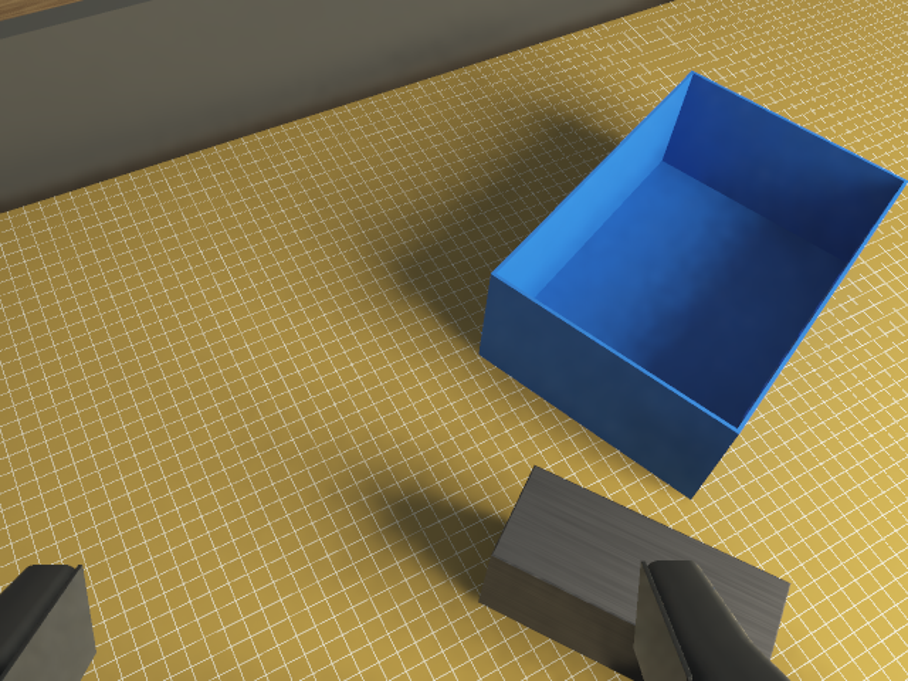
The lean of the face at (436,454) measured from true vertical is 90°.
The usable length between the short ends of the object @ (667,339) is 25.7 centimetres.
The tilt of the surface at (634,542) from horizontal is 0°.
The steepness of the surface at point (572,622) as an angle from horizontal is 90°.
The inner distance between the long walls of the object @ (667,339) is 17.3 centimetres.
